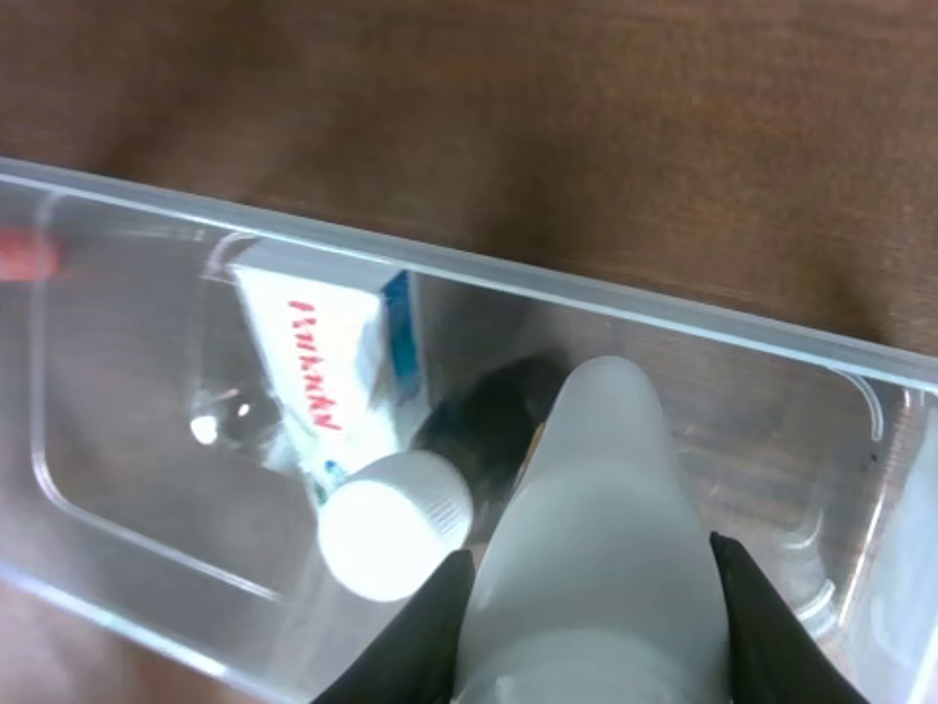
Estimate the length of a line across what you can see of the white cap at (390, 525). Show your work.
Real size ≈ 3.6 cm
Edge pixels: (338, 578), (451, 465)
Apparent size = √((451 - 338)² + (578 - 465)²) = 160 px
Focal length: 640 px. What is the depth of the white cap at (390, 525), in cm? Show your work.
Depth = focal length × real size / apparent size = 640 × 3.6 / 160 = 14.4 cm
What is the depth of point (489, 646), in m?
0.073
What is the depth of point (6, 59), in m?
0.304
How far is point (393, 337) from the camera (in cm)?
18.8
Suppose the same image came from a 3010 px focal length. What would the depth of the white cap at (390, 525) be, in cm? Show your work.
Depth = focal length × real size / apparent size = 3010 × 3.6 / 160 = 67.7 cm
